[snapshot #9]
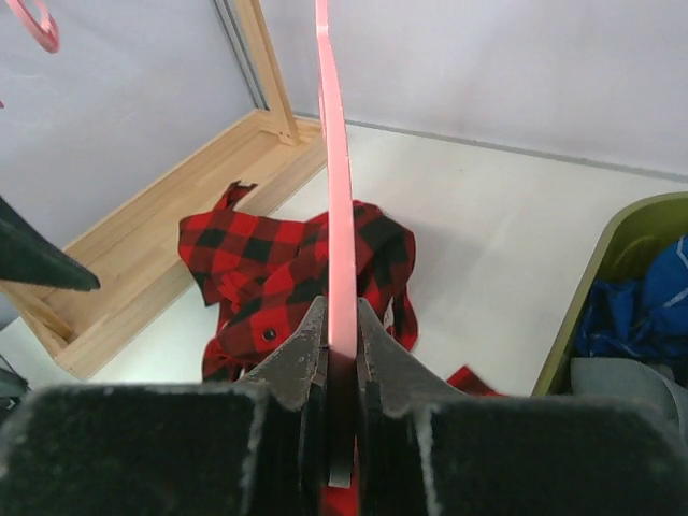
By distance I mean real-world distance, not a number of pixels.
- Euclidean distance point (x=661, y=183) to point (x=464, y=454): 71.6 centimeters
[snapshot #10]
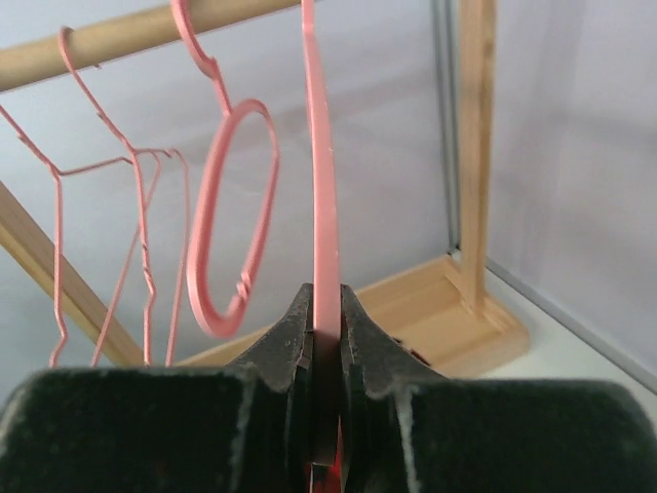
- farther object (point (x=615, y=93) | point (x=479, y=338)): point (x=479, y=338)
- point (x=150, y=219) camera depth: 66.3 centimeters
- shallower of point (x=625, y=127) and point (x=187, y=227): point (x=625, y=127)
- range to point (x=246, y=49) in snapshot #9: 93.8 centimeters
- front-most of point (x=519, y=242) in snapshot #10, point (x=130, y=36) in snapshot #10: point (x=130, y=36) in snapshot #10
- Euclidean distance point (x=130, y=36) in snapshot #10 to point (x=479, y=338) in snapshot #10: 64.3 centimeters
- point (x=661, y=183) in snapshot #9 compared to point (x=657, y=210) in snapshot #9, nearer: point (x=657, y=210) in snapshot #9
